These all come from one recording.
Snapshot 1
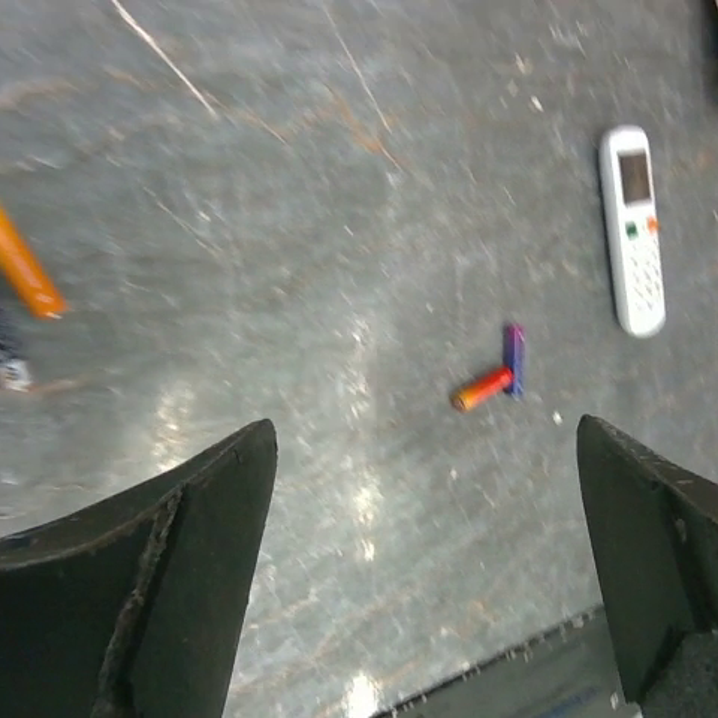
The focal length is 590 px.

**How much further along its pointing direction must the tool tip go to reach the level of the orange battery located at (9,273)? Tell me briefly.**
Roughly 64mm.

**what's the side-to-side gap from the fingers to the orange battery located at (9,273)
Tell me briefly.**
136mm to the left or so.

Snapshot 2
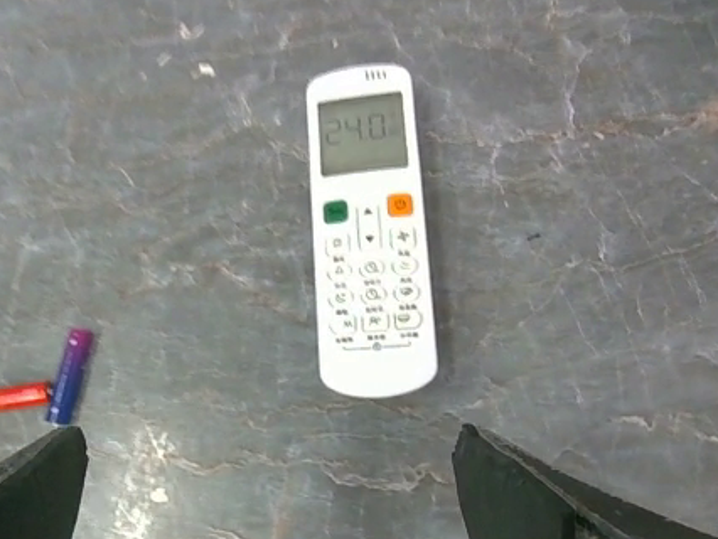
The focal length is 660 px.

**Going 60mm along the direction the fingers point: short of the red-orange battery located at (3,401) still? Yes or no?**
yes

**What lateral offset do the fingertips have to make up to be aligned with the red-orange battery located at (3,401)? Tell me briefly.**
Something like 117mm to the left.

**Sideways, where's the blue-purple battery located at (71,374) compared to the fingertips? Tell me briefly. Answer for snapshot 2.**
87mm to the left.

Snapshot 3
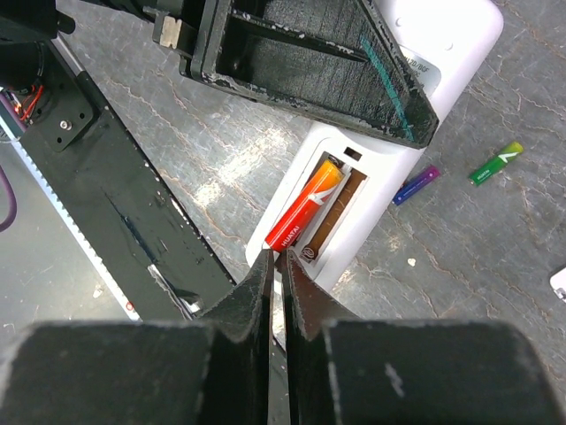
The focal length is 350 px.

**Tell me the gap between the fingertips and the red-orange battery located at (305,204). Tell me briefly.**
Something like 27mm.

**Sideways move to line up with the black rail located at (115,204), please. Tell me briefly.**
For the black rail located at (115,204): 174mm to the left.

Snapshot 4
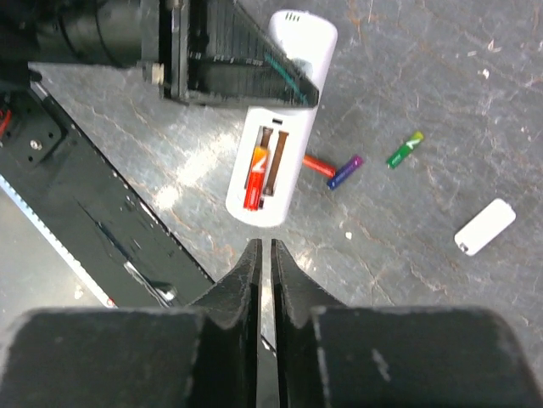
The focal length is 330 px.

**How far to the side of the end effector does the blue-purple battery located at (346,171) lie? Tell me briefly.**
Close to 82mm to the right.

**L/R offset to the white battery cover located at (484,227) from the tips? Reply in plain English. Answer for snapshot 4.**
Roughly 217mm to the right for the white battery cover located at (484,227).

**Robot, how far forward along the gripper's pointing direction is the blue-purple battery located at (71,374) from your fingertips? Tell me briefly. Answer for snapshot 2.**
100mm.

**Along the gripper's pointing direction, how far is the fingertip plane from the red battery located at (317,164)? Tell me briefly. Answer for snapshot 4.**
166mm in the pointing direction.

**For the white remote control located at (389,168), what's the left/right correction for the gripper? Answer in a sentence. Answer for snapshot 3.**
My estimate is 44mm to the right.

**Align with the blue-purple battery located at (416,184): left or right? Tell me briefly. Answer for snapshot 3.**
Right, as far as I can tell.

